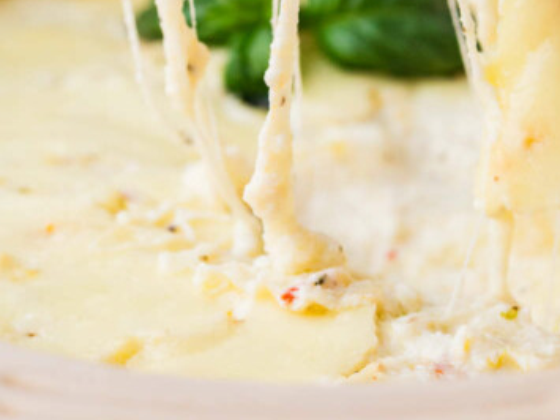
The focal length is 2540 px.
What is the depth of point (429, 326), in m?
0.392
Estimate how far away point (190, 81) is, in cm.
42.1
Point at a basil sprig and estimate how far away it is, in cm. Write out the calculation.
Location: (327, 18)
Edges: (141, 11), (456, 40)
Span in the image = √((456 - 141)² + (40 - 11)²) = 316 px
Physical span ≈ 5.9 cm
Distance = focal length · physical span / span in the image = 2540 · 5.9 / 316 = 47.4 cm
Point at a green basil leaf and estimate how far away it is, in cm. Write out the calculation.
Location: (384, 27)
Edges: (305, 3), (458, 49)
Span in the image = √((458 - 305)² + (49 - 3)²) = 160 px
Physical span ≈ 3.0 cm
Distance = focal length · physical span / span in the image = 2540 · 3.0 / 160 = 47.6 cm
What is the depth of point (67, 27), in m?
0.495
